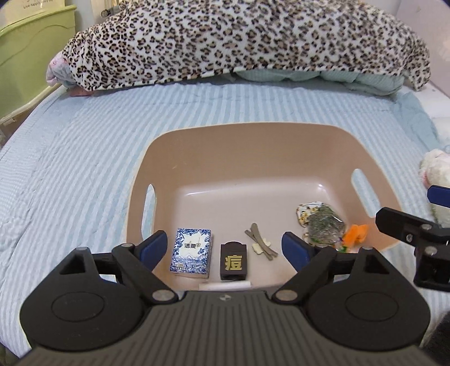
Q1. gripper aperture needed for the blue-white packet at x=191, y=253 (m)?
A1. To fit around the blue-white packet at x=191, y=253, the fingers should spread 0.050 m.

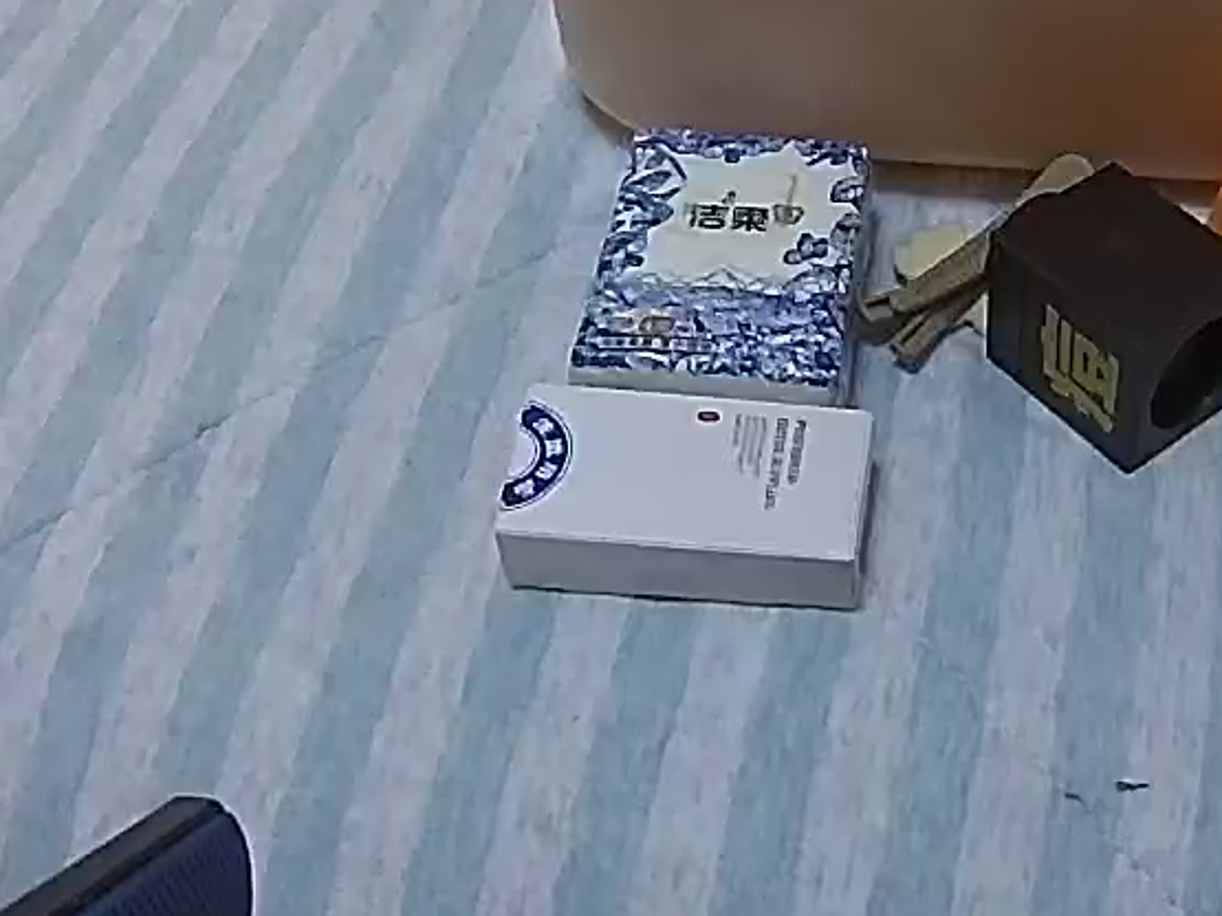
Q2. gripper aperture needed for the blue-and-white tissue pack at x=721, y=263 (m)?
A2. To fit around the blue-and-white tissue pack at x=721, y=263, the fingers should spread 0.046 m.

